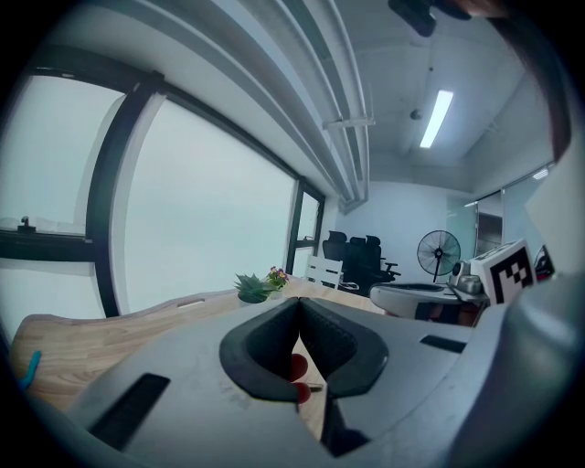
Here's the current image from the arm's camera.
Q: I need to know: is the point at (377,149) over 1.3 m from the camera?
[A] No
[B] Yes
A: B
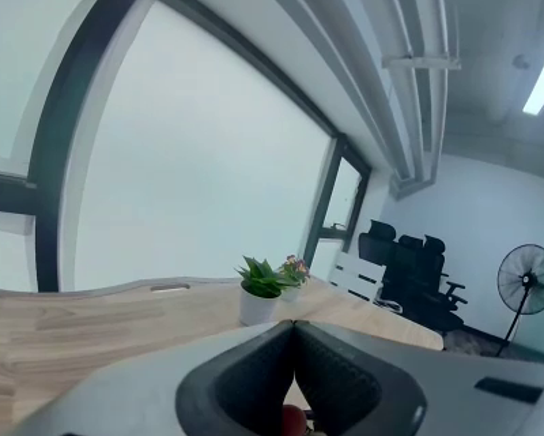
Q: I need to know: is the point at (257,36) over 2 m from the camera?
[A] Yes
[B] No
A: B
